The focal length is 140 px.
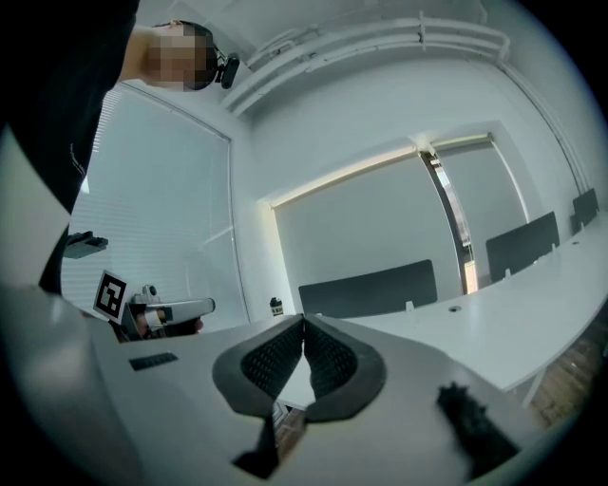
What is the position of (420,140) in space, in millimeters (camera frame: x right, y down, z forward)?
(792, -712, 712)

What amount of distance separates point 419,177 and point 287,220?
3.471ft

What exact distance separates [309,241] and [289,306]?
0.554 m

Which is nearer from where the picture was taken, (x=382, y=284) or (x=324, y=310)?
(x=382, y=284)

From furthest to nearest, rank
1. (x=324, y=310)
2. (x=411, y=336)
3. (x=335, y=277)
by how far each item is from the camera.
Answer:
(x=335, y=277), (x=324, y=310), (x=411, y=336)

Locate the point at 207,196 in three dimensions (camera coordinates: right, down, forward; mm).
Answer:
(-634, -290, 791)

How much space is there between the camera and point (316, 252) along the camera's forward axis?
107.7 cm

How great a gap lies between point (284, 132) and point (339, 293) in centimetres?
142.3

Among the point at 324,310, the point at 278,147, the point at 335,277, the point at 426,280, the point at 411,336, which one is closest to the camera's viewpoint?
the point at 411,336

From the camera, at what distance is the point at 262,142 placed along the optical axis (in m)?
1.239

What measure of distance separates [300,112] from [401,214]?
1270 mm

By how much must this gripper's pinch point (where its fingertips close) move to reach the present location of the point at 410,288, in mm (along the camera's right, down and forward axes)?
(550, 187, 526)

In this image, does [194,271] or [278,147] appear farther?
[278,147]

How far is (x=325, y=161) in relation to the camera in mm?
939

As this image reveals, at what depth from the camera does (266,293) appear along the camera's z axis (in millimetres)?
980

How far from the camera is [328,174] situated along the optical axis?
1015mm

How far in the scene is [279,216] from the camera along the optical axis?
1.241m

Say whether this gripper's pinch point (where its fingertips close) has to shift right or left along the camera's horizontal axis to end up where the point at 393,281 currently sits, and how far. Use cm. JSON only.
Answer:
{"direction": "right", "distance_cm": 46.6}

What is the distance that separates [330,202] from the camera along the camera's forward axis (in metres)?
1.051

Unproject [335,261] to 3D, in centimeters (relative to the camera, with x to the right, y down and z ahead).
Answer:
(21.0, 13.9, 101.1)

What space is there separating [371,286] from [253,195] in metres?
1.106

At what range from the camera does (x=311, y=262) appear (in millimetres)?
1092

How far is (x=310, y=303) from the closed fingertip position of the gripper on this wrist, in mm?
856

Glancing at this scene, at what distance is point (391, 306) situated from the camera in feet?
2.202

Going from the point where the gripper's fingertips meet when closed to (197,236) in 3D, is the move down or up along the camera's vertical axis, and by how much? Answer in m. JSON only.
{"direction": "up", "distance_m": 0.083}

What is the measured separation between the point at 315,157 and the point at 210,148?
0.814 meters

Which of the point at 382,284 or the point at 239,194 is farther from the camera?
the point at 239,194
